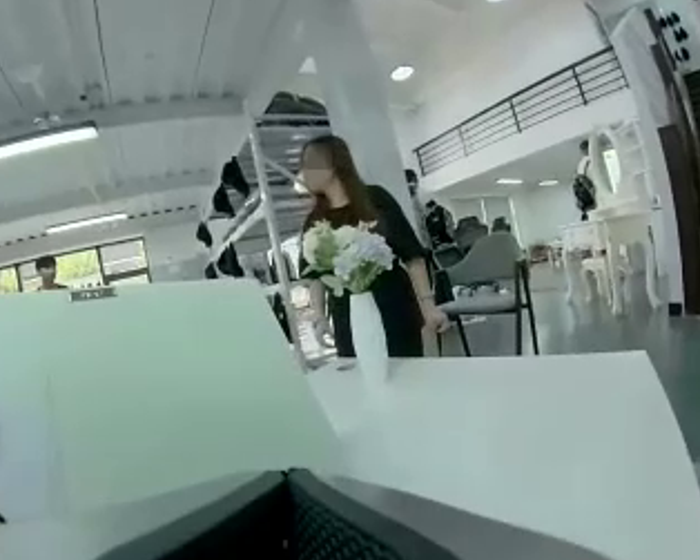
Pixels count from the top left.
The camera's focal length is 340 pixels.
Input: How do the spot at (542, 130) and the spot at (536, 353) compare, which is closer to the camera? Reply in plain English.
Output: That would be the spot at (536, 353).
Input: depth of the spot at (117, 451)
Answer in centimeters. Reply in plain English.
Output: Around 16 cm.
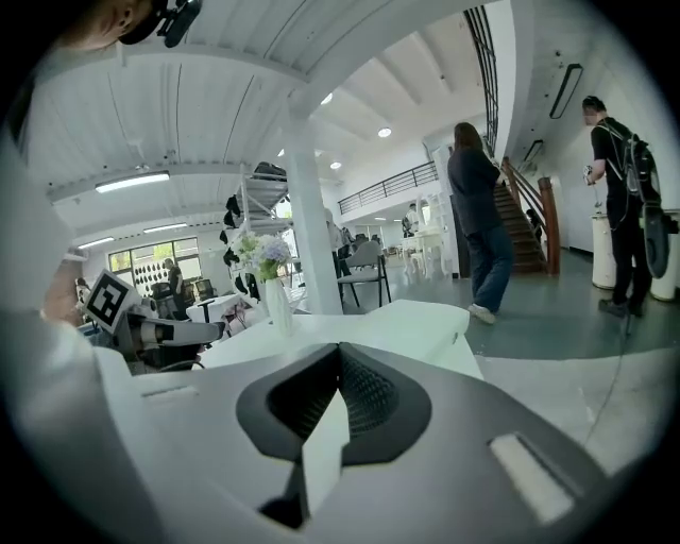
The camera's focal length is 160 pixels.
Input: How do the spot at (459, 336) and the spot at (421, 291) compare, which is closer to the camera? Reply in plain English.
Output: That would be the spot at (459, 336).
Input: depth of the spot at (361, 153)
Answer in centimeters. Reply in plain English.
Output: Around 685 cm.
